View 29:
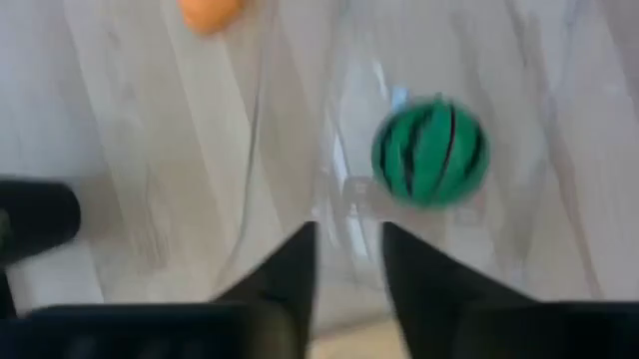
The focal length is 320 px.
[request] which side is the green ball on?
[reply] Right.
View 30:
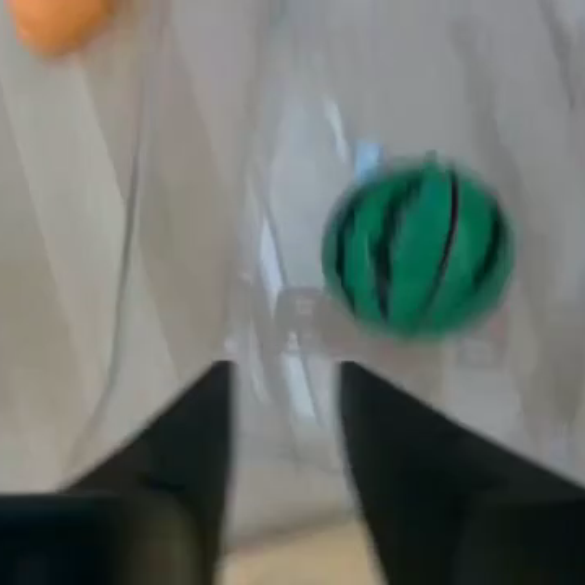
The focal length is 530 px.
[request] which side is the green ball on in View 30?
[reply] Right.
